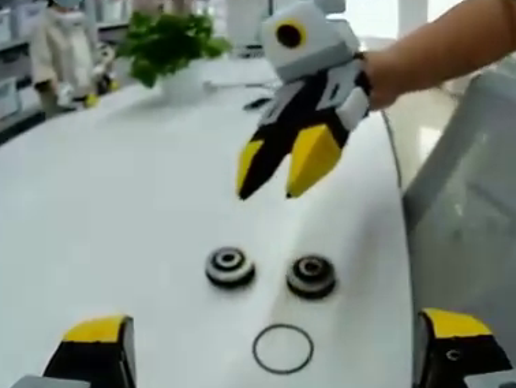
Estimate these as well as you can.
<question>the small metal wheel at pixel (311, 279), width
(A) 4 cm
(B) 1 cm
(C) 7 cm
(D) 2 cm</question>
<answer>A</answer>
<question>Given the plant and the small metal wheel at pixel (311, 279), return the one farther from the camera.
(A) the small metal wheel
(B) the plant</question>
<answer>B</answer>
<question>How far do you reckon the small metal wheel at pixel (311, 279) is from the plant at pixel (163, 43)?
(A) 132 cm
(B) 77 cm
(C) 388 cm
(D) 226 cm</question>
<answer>B</answer>
